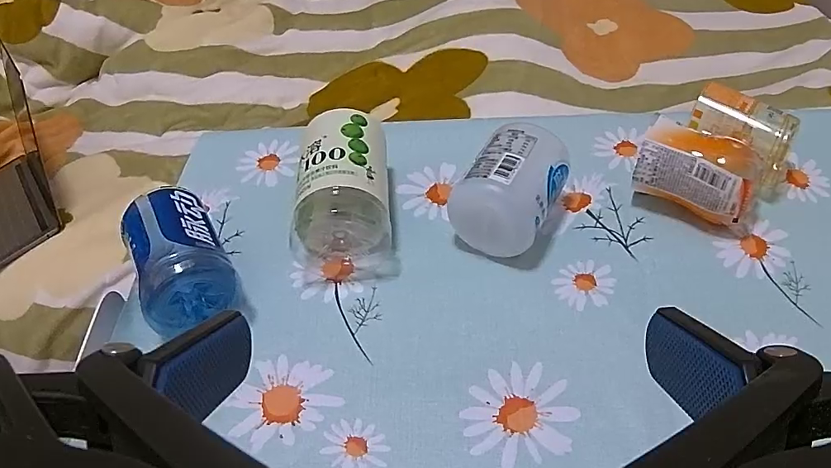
Would a 3 cm gap between the fingers be too small for the white cup at (511, 188)?
yes
To get to the green-dotted cup at (341, 192), must the blue cup at (176, 251) move right or left in the picture?
right
To place the orange-label cup at (696, 176) at the blue cup at (176, 251), would a person move it down or up in the picture?
down
On the image's horizontal axis, does the white cup at (511, 188) fall left or right of the green-dotted cup at (341, 192)?
right
what move in the camera's directions, left/right, up/down and forward/back, gets the orange-label cup at (696, 176) to where the white cup at (511, 188) is? Report lengths in centimeters. Use signs: + is right and down and forward.
-12.4, +0.7, -1.7
Compared with 13 cm, is the green-dotted cup at (341, 192) wider?
no
